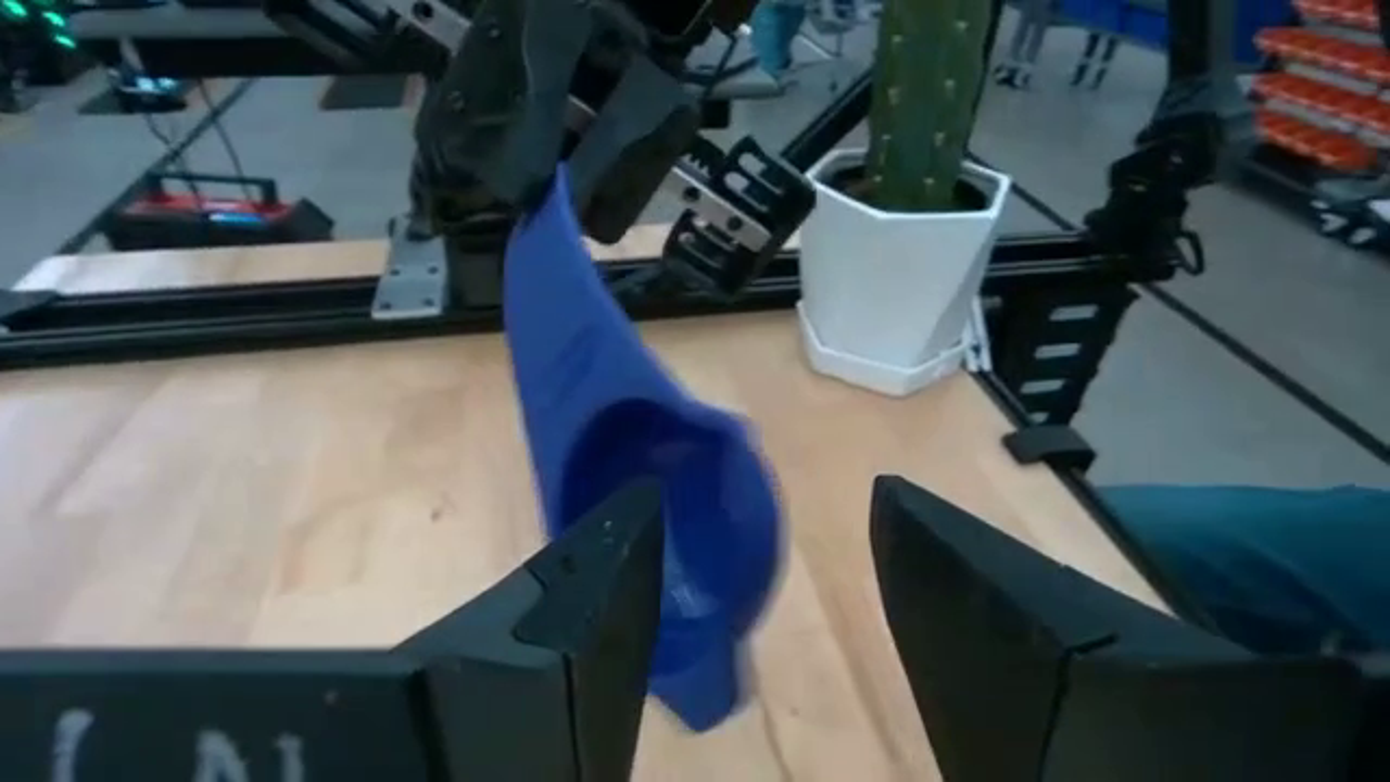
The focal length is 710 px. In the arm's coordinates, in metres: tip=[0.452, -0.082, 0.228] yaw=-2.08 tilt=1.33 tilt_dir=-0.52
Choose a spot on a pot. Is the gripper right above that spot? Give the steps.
Pot: pixel (904, 274)
Spot straight below the gripper: (760, 570)
Error right in the image ~ 0.123 m
Error up in the image ~ 0.344 m
Image right, in the arm's axes = (cos(yaw), sin(yaw)) = (cos(-2.08), sin(-2.08)) = (-0.487, -0.873)
Image up, in the arm's axes = (-sin(yaw), cos(yaw)) = (0.873, -0.487)
Move = error right * image right + error up * image up = 0.123 * (-0.487, -0.873) + 0.344 * (0.873, -0.487) = (0.240, -0.275) m
Goal = tip + move = (0.452, -0.082) + (0.240, -0.275) = (0.692, -0.357) m
Length of the move = sqrt(0.240**2 + (-0.275)**2) = 0.365 m
Lined up (within 0.02 m)? 0.365 >= 0.02, so no
